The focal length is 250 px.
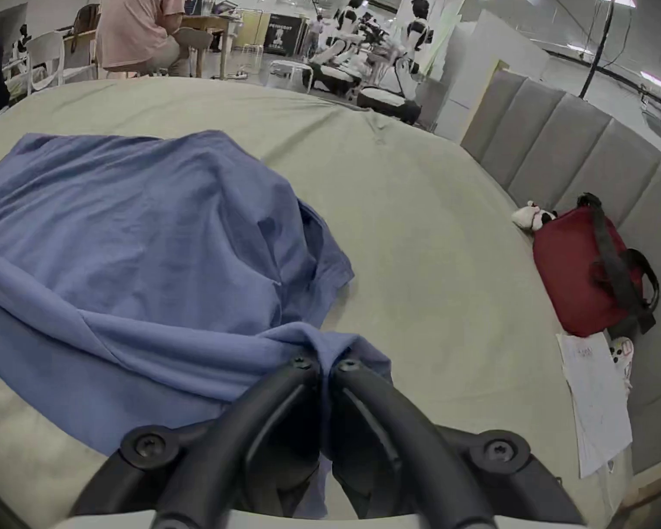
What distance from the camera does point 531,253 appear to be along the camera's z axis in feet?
1.197

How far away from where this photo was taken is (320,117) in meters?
0.500

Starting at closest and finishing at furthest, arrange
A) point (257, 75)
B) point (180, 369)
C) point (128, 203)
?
point (180, 369) < point (128, 203) < point (257, 75)

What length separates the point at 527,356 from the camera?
208 mm

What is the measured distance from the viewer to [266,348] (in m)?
0.110

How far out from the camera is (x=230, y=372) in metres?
0.112

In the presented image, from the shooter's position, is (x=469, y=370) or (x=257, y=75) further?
(x=257, y=75)

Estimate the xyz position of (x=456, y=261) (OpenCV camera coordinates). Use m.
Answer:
(0.155, -0.001, 0.278)

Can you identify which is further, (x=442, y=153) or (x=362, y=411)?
(x=442, y=153)

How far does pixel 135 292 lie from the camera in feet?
0.464

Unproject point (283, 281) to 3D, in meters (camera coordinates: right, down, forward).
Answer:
(-0.033, 0.012, 0.171)

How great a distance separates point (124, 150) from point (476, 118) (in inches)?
37.89

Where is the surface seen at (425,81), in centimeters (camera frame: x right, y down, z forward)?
(126.3, -235.6, 246.1)

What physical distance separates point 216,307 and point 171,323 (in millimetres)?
35

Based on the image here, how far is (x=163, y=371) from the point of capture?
0.360 ft

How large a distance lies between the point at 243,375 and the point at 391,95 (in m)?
2.852

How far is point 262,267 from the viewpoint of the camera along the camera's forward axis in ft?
0.551

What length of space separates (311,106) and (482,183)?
48.9 centimetres

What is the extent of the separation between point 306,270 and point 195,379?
11.0 centimetres

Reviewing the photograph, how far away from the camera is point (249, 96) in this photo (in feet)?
1.652

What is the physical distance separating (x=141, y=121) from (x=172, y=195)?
0.287 meters

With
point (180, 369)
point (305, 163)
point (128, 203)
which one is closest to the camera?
point (180, 369)

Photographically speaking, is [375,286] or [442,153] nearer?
[375,286]
